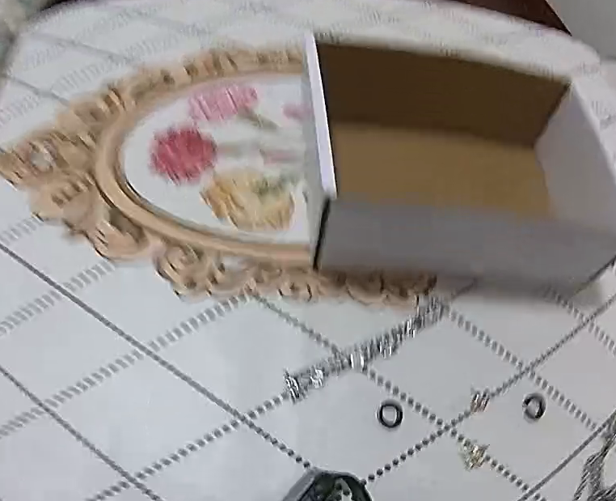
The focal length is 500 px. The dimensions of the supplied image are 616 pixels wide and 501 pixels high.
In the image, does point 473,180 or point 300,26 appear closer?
point 473,180

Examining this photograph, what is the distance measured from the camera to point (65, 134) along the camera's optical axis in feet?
1.029

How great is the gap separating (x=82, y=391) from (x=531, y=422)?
0.809 ft

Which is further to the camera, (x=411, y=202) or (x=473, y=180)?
(x=473, y=180)

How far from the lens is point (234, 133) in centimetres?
32.1

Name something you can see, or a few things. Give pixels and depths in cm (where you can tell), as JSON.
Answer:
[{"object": "small white table", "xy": [117, 396], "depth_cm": 23.0}, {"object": "silver chain bracelet", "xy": [612, 461]}, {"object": "open white cardboard box", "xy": [441, 152], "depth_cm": 32.8}, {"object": "silver strip bracelet", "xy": [369, 351]}]

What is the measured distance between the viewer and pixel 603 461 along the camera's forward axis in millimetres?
242

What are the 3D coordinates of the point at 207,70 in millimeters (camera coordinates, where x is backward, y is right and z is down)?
(-352, -68, -137)

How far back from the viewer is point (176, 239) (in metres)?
0.278

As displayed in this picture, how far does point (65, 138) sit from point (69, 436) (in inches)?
8.08

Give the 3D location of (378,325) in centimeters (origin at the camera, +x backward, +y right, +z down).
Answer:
(-26.4, 3.8, 3.9)

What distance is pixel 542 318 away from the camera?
28.0 centimetres

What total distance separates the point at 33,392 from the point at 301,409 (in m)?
0.143

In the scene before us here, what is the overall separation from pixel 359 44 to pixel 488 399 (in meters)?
0.210

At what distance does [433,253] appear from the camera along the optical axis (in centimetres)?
25.7

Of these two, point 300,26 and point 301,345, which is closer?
point 301,345

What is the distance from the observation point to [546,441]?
0.244 meters

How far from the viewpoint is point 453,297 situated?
0.278 meters
